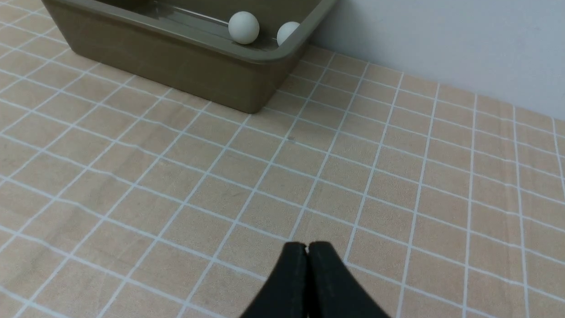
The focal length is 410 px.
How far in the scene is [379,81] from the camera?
1.736ft

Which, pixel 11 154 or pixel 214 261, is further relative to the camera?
pixel 11 154

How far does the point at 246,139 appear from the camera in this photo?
422 millimetres

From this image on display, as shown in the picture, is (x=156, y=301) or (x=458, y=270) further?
(x=458, y=270)

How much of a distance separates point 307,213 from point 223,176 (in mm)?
86

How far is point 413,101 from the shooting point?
19.95 inches

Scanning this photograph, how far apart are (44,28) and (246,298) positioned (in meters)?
0.44

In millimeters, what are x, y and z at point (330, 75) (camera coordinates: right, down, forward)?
(61, -107, 527)

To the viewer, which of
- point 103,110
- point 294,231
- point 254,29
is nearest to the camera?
point 294,231

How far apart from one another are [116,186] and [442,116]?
0.36m

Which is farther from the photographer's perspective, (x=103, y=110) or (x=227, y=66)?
(x=103, y=110)

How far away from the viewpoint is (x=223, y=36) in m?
0.56

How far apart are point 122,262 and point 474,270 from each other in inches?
11.00

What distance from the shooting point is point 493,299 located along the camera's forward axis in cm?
31.9

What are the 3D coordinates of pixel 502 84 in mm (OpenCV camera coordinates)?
(276, -93, 515)

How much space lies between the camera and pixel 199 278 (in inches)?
12.11

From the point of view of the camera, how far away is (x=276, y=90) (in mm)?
478

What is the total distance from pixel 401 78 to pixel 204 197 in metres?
0.32

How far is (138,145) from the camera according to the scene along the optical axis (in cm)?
40.0

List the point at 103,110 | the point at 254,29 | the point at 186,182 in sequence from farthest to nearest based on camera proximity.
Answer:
the point at 254,29
the point at 103,110
the point at 186,182

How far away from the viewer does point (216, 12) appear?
0.58 m

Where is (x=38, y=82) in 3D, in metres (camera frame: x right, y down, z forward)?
(-0.261, -0.082, 0.452)

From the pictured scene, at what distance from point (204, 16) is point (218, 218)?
0.35m
